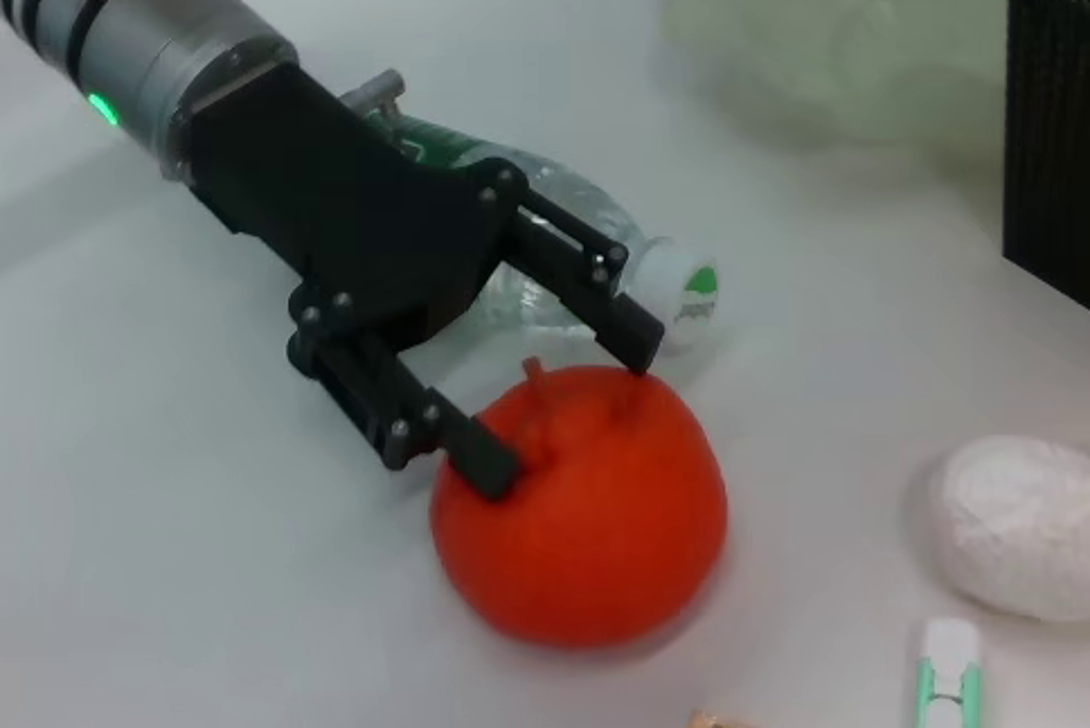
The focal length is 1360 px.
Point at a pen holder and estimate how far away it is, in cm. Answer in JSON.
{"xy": [1075, 149], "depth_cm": 40.8}
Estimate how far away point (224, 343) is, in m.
0.538
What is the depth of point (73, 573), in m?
0.469
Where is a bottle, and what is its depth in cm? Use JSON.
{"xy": [669, 280], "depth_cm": 44.0}
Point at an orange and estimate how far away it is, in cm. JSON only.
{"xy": [604, 537], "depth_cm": 36.8}
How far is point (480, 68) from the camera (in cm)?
63.7
